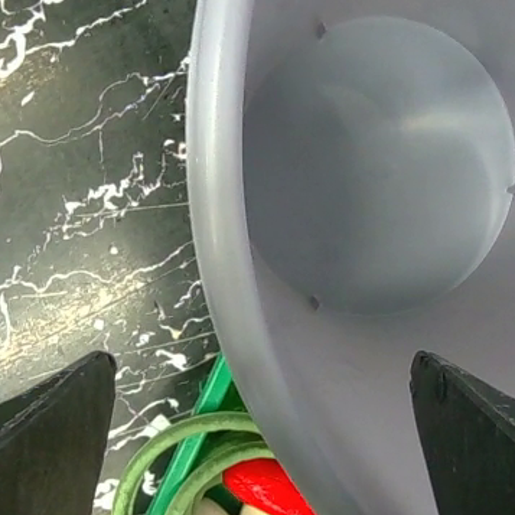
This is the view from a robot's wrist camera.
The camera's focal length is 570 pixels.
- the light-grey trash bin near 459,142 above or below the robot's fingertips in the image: above
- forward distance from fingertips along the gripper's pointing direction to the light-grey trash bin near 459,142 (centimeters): 23.7
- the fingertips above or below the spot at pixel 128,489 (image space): above
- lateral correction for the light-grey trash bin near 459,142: right
